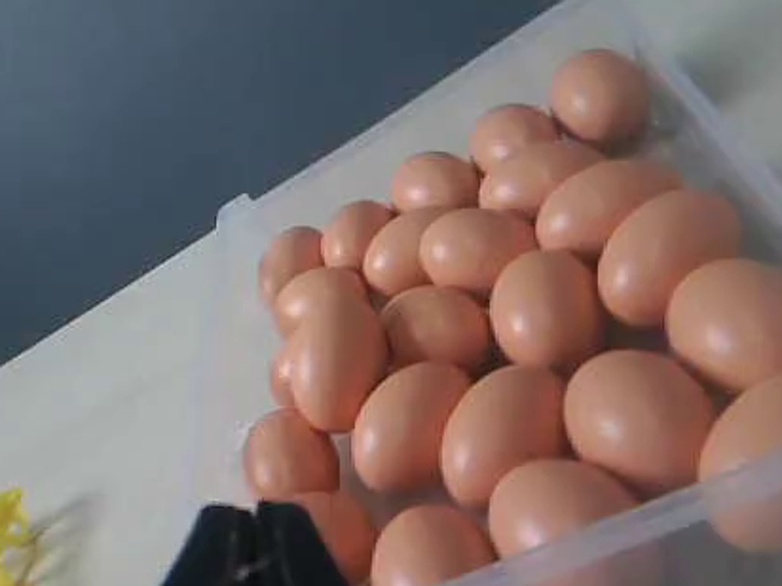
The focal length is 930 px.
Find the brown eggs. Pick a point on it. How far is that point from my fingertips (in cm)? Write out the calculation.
Where the fingertips would meet: pixel (257, 569), depth ≈ 12.0 cm
Brown eggs: pixel (549, 306), depth ≈ 34.7 cm
Ahead = object depth - fingertip depth = 34.7 - 12.0 = 22.7 cm
Right of the fingertips ≈ 10.7 cm
Down from the fingertips ≈ -3.7 cm
Distance = √(ahead² + right² + down²) = √(22.7² + 10.7² + (-3.7)²) = 25.4 cm
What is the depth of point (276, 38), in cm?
86.9
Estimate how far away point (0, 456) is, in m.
0.730
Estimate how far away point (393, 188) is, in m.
0.484
